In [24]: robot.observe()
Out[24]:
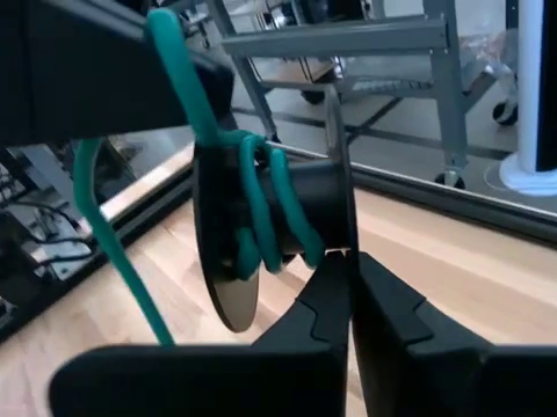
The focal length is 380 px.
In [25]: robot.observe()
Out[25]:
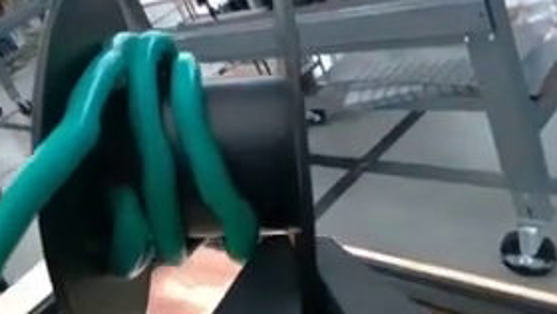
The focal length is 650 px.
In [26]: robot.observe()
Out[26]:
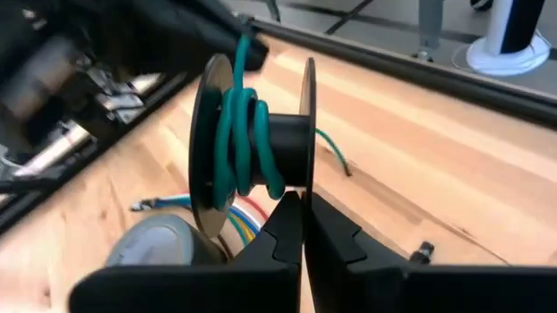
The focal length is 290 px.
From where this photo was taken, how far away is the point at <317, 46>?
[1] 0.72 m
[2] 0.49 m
2
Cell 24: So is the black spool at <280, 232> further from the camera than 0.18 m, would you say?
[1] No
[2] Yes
1
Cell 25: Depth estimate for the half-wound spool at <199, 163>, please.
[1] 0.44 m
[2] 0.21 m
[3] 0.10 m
3
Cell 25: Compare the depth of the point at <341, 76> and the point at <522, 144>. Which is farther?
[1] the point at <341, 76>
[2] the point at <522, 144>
1
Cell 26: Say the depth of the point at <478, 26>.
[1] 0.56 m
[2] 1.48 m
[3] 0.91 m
2
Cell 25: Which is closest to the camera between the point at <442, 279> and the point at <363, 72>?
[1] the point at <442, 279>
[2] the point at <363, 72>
1
